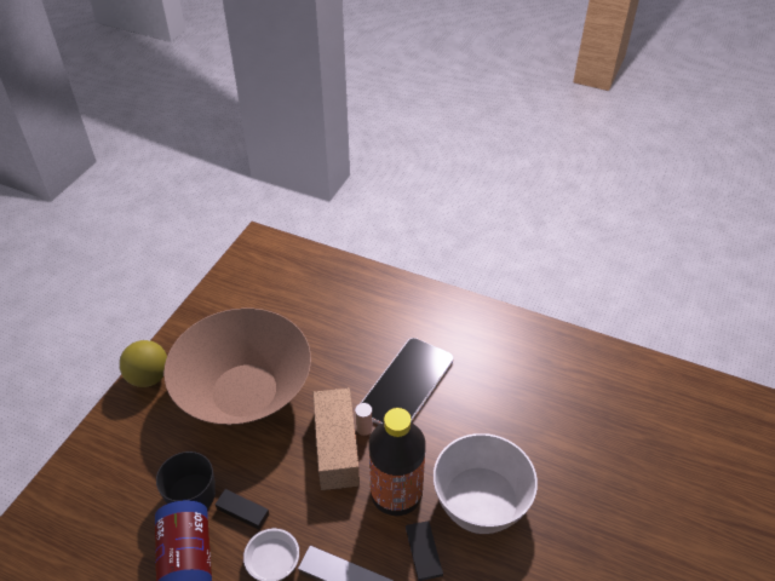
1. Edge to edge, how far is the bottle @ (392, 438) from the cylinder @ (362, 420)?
6 centimeters.
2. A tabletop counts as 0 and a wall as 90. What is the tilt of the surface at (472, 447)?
74 degrees.
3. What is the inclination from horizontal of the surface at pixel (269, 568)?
0 degrees.
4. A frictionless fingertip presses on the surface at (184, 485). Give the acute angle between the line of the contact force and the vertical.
1 degree.
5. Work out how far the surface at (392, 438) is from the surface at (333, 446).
13 centimeters.
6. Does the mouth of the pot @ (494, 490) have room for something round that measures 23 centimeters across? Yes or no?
No.
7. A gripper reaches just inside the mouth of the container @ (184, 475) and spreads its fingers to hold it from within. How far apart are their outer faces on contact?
7 centimeters.
